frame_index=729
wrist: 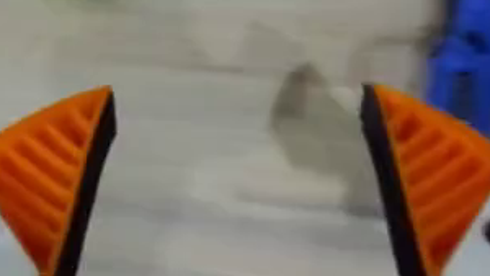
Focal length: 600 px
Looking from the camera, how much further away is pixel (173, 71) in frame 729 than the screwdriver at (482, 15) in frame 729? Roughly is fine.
by 8 cm
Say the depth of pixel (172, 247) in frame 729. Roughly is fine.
The camera is 46 cm from pixel (172, 247) in frame 729.
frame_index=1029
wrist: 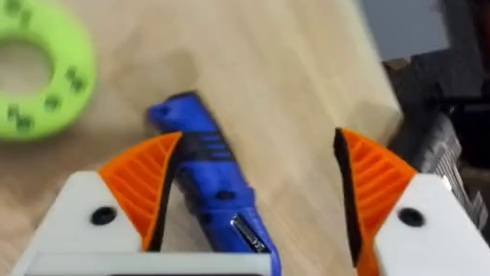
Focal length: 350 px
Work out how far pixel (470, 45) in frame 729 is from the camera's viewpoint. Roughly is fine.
I'd estimate 37 cm.
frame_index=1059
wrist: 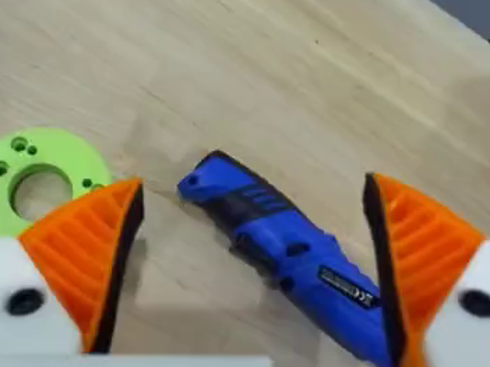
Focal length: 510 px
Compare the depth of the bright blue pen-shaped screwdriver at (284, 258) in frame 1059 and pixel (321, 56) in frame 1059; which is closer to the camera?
It looks like the bright blue pen-shaped screwdriver at (284, 258) in frame 1059 is nearer.
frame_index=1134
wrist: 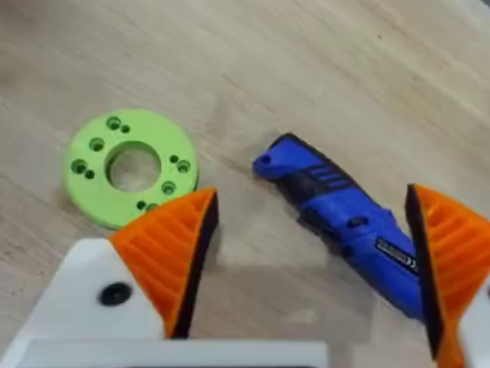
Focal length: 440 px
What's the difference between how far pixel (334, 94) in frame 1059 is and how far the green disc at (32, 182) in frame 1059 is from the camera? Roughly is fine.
About 10 cm further away.
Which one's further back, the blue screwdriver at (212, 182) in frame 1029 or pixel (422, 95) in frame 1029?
That would be pixel (422, 95) in frame 1029.
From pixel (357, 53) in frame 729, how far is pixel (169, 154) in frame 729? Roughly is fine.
approx 16 cm
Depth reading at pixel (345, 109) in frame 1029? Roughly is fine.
That's 43 cm.
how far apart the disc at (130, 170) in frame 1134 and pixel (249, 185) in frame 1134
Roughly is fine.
Best guess: 9 cm.
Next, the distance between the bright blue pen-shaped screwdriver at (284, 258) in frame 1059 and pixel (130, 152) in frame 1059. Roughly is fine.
Looks like 13 cm.
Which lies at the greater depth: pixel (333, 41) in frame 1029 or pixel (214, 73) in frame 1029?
It would be pixel (333, 41) in frame 1029.
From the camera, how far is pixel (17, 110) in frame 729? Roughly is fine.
Somewhere near 48 cm.
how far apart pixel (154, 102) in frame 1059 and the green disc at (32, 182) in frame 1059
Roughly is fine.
I'd say 10 cm.
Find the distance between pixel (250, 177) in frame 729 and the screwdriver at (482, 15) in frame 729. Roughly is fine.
I get 19 cm.
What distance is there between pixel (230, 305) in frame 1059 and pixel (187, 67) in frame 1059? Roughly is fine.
It comes to 18 cm.
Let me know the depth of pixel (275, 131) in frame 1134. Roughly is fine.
I'd say 37 cm.
